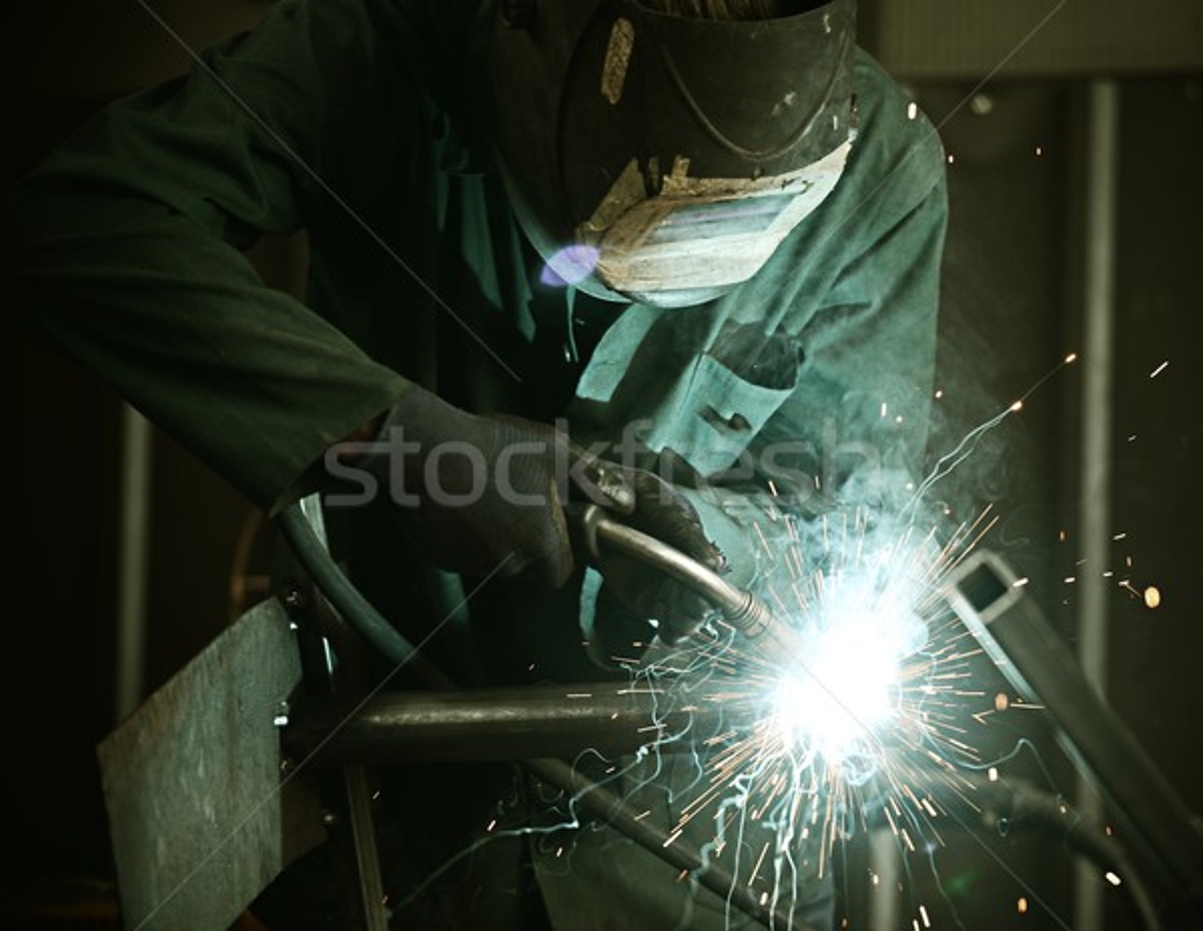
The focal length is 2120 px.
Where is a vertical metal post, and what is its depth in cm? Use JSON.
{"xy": [133, 562], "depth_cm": 248.6}
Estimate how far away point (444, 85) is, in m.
1.479
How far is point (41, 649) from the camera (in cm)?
249.8
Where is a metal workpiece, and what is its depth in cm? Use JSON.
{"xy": [504, 723], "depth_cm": 130.4}
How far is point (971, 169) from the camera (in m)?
2.188
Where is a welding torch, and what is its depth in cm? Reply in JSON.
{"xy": [684, 572], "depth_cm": 128.0}
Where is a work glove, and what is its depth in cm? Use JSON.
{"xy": [484, 488], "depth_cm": 130.4}
